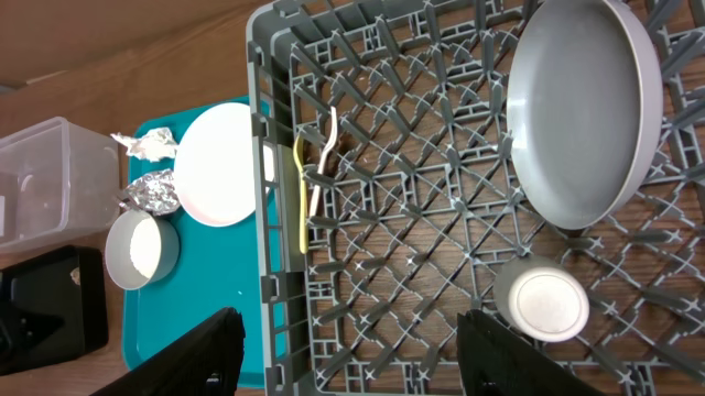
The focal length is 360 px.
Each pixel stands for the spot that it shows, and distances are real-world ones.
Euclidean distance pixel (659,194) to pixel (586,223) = 15.1 centimeters
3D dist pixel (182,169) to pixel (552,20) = 51.3 centimeters
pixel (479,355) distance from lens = 8.0 centimeters
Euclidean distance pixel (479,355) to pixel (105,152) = 70.6 centimeters
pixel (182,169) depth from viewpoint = 55.6 centimeters
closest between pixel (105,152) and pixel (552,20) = pixel (552,20)
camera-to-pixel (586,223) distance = 26.4 centimeters
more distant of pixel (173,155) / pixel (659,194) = pixel (173,155)
